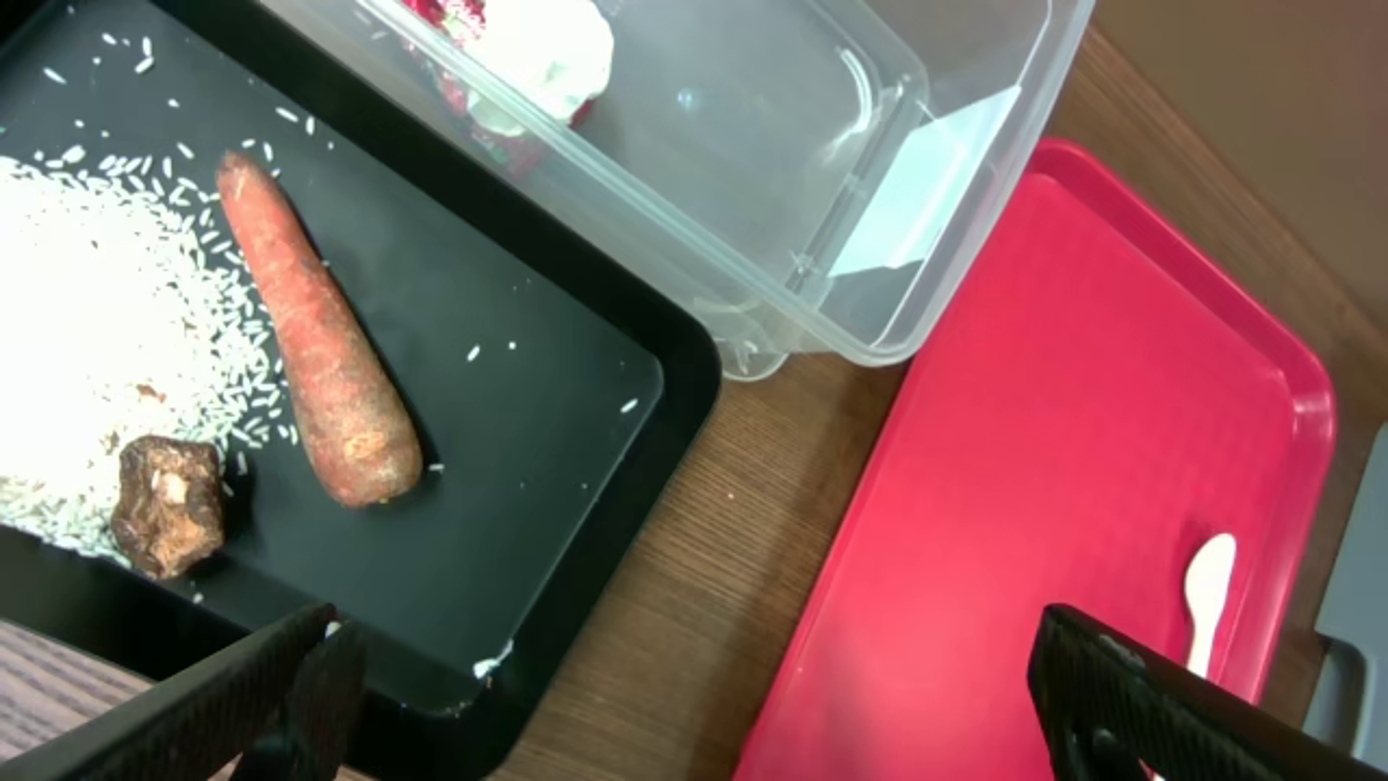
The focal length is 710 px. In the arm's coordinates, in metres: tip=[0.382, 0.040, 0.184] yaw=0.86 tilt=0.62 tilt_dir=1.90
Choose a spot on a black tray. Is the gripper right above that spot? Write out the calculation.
Black tray: pixel (469, 567)
Where the gripper would land: (520, 505)
Error right in the image ≈ -0.019 m
Error up in the image ≈ -0.023 m
Image right, in the arm's axes = (cos(yaw), sin(yaw)) = (cos(0.86), sin(0.86)) = (0.652, 0.758)
Image up, in the arm's axes = (-sin(yaw), cos(yaw)) = (-0.758, 0.652)
Move = error right × image right + error up × image up = -0.019 × (0.652, 0.758) + (-0.023) × (-0.758, 0.652) = (0.005, -0.029) m
Target = tip + move = (0.382, 0.040) + (0.005, -0.029) = (0.387, 0.011) m
Length of the move = √(0.005² + (-0.029)²) = 0.029 m
Lined up (within 0.02 m)? 0.029 ≥ 0.02, so no
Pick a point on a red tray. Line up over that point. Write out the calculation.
Red tray: pixel (1111, 430)
Where the gripper would land: (520, 505)
Error right in the image ≈ 0.320 m
Error up in the image ≈ 0.035 m
Image right, in the arm's axes = (cos(yaw), sin(yaw)) = (cos(0.86), sin(0.86)) = (0.652, 0.758)
Image up, in the arm's axes = (-sin(yaw), cos(yaw)) = (-0.758, 0.652)
Move = error right × image right + error up × image up = 0.320 × (0.652, 0.758) + 0.035 × (-0.758, 0.652) = (0.182, 0.265) m
Target = tip + move = (0.382, 0.040) + (0.182, 0.265) = (0.564, 0.305) m
Length of the move = √(0.182² + 0.265²) = 0.321 m
Lined up already (within 0.02 m)? 0.321 ≥ 0.02, so no
